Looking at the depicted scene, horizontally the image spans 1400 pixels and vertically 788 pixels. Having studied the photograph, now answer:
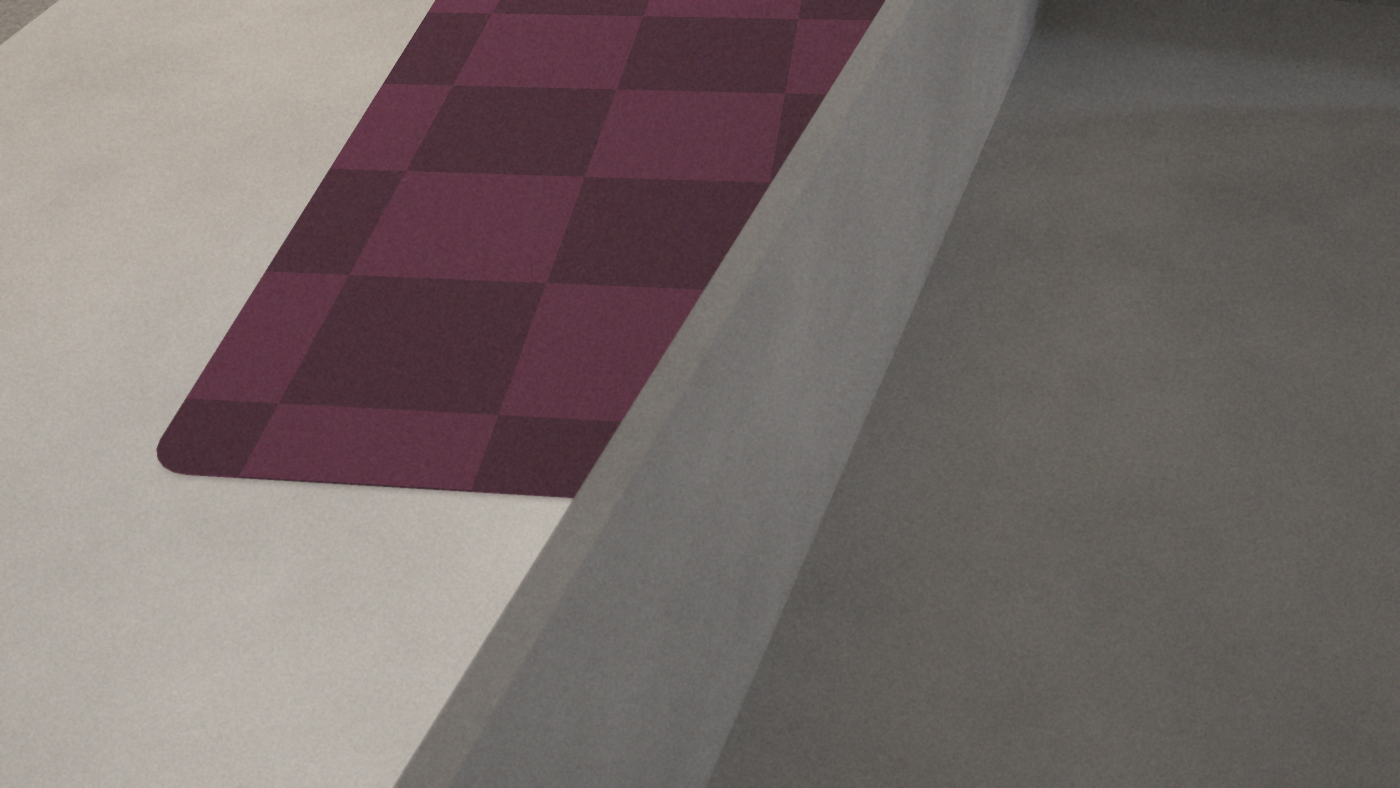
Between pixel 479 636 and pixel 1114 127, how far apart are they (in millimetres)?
202

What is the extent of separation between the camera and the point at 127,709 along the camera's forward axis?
225 millimetres

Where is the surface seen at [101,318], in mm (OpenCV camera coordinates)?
(-126, -16, 307)

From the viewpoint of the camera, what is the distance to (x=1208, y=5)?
39.5 centimetres

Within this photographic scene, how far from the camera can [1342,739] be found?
8.20 inches

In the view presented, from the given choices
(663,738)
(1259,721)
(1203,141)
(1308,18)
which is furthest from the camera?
(1308,18)

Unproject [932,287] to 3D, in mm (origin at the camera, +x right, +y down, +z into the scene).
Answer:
(48, -22, 298)

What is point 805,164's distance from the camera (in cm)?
19.8

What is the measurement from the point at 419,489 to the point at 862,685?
0.09 m

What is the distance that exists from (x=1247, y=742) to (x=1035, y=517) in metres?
0.05

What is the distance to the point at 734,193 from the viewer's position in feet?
1.10

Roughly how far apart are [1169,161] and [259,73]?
23.6 cm

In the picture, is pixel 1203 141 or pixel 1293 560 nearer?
pixel 1293 560

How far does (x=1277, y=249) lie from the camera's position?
0.30 meters

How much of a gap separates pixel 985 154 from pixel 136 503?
199mm

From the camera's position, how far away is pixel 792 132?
35.5cm

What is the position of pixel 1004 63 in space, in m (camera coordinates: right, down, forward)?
(0.073, -0.079, 0.348)

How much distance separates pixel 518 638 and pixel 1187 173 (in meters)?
0.24

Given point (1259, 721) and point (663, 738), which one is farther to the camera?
point (1259, 721)

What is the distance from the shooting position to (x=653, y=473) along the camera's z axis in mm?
157

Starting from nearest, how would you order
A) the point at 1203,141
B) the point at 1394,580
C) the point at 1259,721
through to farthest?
1. the point at 1259,721
2. the point at 1394,580
3. the point at 1203,141

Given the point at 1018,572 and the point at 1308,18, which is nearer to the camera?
the point at 1018,572

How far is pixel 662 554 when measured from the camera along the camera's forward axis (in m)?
0.17
